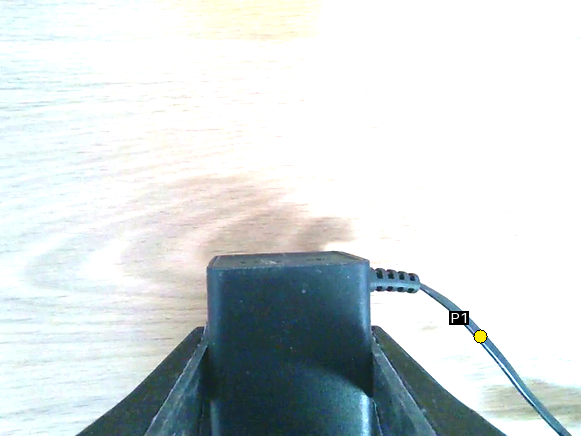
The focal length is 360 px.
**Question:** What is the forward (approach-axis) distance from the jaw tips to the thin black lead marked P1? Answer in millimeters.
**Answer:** 11mm

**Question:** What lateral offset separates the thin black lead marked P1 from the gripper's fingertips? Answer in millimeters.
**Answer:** Right: 58mm

